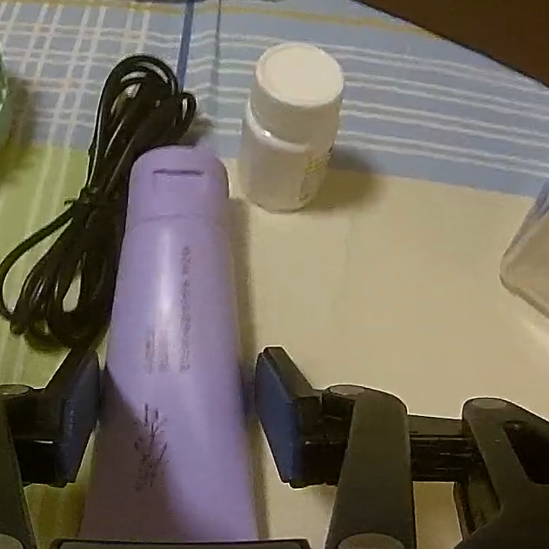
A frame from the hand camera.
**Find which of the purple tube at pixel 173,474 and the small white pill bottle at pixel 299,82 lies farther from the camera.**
The small white pill bottle.

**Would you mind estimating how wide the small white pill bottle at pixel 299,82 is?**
Approx. 2.6 cm.

